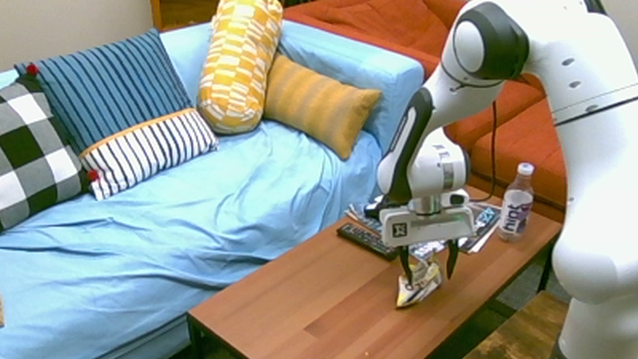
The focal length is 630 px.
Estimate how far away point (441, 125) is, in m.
1.071
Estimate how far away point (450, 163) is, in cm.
119.3
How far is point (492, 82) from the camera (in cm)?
99.4
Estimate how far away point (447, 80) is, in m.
1.027
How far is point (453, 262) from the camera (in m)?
1.387
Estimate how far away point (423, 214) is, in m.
1.333
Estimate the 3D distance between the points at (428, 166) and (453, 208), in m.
0.180
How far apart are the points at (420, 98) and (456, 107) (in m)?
0.066
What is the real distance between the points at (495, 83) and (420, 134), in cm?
14.9
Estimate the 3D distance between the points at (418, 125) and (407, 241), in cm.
34.4
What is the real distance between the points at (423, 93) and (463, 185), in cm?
23.9
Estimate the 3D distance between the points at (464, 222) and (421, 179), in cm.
22.2
